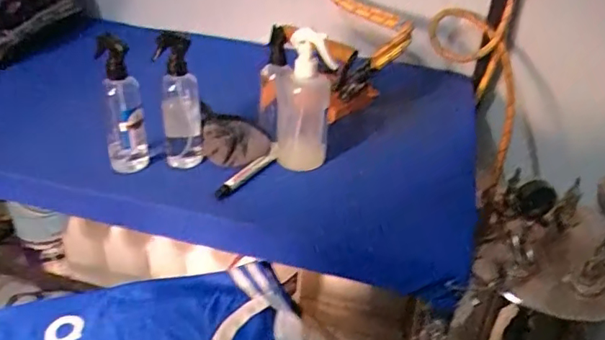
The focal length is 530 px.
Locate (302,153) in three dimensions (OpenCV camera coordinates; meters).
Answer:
(-0.001, -0.026, 0.808)

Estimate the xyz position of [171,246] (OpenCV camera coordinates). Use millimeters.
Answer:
(-359, 209, 1451)

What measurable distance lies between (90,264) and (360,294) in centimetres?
81.6

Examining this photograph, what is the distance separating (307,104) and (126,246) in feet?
3.08

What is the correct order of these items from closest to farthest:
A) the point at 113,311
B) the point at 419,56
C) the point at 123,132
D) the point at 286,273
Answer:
1. the point at 113,311
2. the point at 123,132
3. the point at 419,56
4. the point at 286,273

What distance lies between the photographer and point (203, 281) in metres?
0.71

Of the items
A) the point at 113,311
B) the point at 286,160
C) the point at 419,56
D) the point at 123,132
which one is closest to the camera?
the point at 113,311

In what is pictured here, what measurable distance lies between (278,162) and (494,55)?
53.6cm

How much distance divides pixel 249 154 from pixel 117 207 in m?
0.20

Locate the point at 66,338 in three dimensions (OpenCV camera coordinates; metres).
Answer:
(-0.278, 0.198, 0.626)

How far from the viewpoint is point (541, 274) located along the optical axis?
0.89 meters

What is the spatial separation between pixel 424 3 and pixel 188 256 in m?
0.96

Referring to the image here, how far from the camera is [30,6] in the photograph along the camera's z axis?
3.979 feet

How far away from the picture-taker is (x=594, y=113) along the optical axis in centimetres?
134.5

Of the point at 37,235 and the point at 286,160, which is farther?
the point at 37,235

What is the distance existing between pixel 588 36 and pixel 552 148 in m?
0.28

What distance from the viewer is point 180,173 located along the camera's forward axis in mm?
784

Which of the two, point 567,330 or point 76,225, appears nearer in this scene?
point 567,330

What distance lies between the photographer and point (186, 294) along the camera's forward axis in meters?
0.68

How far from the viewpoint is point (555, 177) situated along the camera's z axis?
1.33 metres

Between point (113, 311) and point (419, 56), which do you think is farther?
point (419, 56)

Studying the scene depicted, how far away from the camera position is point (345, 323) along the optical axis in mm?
1524

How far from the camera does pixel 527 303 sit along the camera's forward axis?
0.88m
